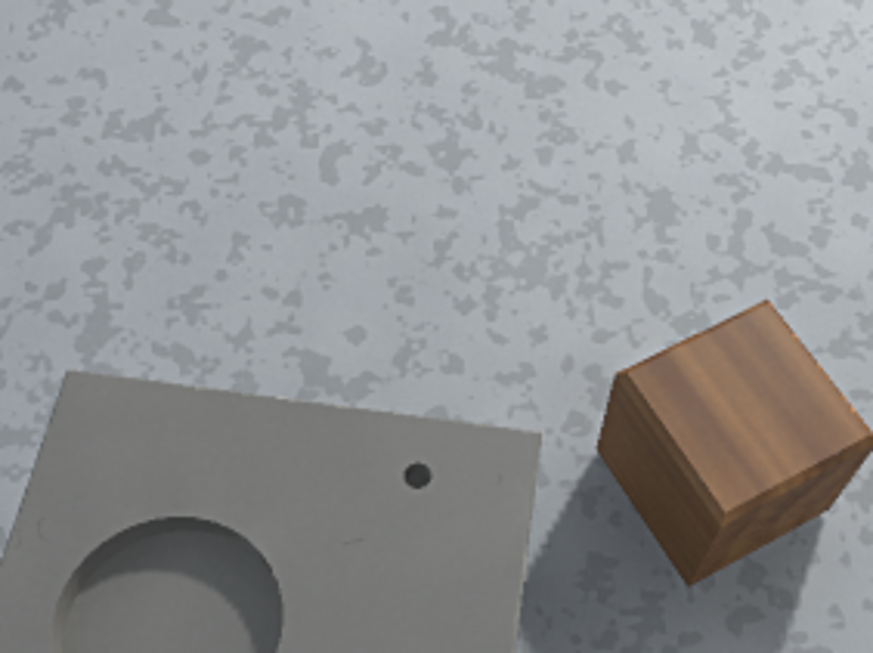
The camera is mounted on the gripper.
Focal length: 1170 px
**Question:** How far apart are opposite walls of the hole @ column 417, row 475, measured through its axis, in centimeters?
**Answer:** 0.4 cm

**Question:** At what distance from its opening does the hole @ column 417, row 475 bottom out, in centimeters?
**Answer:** 0.3 cm

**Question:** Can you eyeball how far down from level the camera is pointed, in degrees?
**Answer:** 58 deg

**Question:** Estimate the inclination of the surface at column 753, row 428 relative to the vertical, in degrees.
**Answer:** 90 deg

